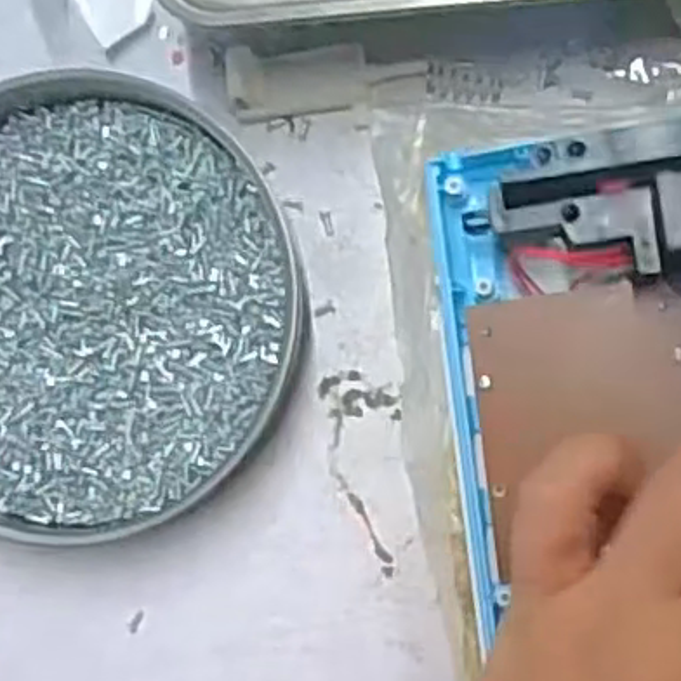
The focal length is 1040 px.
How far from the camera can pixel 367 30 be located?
1.064 ft

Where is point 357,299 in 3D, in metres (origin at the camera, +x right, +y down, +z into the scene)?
(0.006, -0.012, 0.324)

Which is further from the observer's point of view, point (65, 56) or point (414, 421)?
point (65, 56)

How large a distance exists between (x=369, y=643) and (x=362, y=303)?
104 mm

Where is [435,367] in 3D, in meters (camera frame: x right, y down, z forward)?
(0.026, 0.007, 0.279)

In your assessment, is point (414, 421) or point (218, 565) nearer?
point (414, 421)

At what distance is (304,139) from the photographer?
33.2 centimetres

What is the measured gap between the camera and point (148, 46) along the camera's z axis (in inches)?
13.69

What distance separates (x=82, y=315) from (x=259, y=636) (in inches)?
4.49

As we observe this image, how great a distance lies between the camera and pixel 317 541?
12.61 inches

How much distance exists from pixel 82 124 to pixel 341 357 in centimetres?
10.7

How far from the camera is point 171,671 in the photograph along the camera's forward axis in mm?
328

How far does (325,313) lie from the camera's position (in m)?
0.32

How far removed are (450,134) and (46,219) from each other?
0.13 metres

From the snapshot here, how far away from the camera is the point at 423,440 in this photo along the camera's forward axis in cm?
28.2

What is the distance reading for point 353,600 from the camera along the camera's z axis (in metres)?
0.32

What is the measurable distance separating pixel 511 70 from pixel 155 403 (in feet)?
0.49

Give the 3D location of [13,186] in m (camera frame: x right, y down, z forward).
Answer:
(-0.101, -0.047, 0.340)

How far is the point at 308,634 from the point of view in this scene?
1.049 feet

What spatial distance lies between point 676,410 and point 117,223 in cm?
18.2

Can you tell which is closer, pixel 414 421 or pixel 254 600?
pixel 414 421
